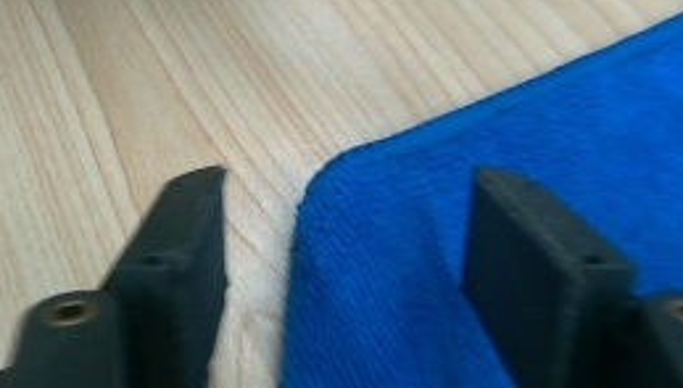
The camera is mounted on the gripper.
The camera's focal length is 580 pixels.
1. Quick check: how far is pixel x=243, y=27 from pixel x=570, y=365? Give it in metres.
approx. 0.115 metres
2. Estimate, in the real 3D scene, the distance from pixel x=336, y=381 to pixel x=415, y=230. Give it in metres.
approx. 0.030 metres
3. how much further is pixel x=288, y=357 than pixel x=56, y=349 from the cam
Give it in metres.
approx. 0.039 metres
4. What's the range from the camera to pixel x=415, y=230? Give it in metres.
approx. 0.106 metres
